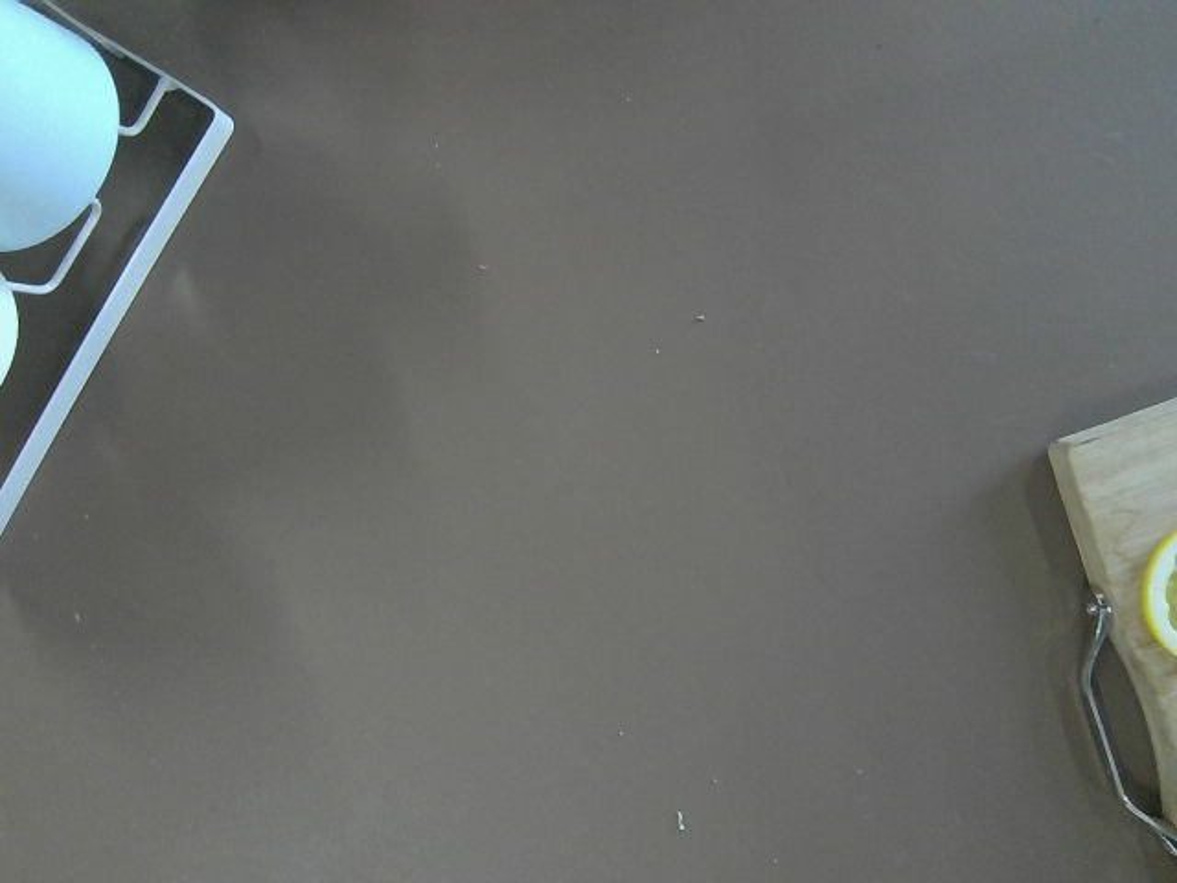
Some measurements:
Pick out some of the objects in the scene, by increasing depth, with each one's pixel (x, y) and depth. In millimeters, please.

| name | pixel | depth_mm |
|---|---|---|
| light blue cup | [59, 111] | 248 |
| wooden cutting board | [1117, 481] | 325 |
| white metal rack | [201, 160] | 345 |

